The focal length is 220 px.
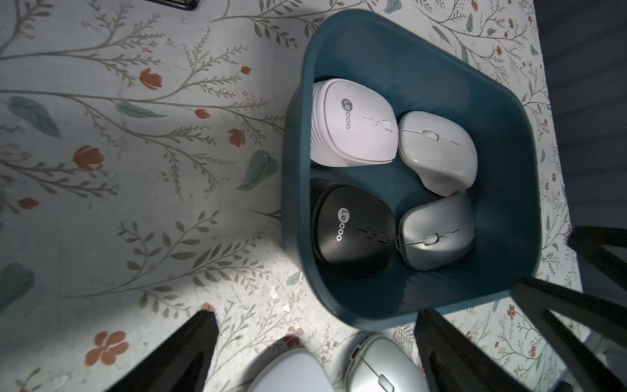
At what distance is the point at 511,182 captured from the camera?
0.691 ft

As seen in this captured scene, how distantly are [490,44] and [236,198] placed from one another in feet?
1.337

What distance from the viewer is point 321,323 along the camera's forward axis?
6.58 inches

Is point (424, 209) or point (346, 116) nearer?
point (346, 116)

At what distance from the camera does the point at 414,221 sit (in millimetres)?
187

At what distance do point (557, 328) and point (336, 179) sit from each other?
0.469 feet

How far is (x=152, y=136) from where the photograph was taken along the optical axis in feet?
0.422

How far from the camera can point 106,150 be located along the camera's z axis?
0.119 m

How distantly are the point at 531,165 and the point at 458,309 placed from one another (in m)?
0.155

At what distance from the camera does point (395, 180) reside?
0.681 feet

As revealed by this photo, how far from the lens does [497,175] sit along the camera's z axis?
220mm

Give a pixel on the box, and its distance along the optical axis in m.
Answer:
[502, 142], 0.216 m

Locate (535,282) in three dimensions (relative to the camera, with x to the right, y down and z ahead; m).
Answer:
(0.116, 0.042, 0.113)

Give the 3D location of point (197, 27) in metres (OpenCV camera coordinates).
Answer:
(-0.075, -0.103, 0.144)

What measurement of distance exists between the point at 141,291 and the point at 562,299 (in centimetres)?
21.1

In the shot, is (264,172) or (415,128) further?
(415,128)

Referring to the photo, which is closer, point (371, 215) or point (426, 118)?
point (371, 215)

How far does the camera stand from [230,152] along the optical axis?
0.147 metres
